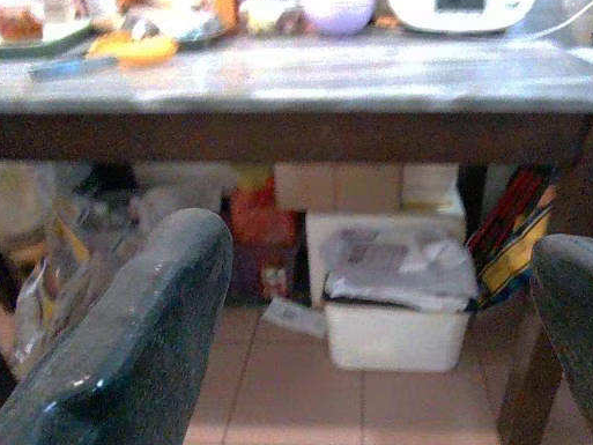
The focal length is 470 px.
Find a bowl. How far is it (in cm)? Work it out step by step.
Pixel: (339, 8)
Edges: (303, 9), (373, 9)
Size in the image = 373 - 303 = 70 px
Physical size ≈ 13.0 cm
Distance from the camera = focal length × physical size / size in the image = 470 × 13.0 / 70 = 87.3 cm
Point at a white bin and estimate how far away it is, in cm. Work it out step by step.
Pixel: (369, 338)
Edges: (328, 334), (461, 345)
Size in the image = √((461 - 328)² + (345 - 334)²) = 133 px
Physical size ≈ 28.6 cm
Distance from the camera = focal length × physical size / size in the image = 470 × 28.6 / 133 = 101.1 cm
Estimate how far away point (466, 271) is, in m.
0.976
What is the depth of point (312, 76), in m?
0.614
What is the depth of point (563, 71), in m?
0.628
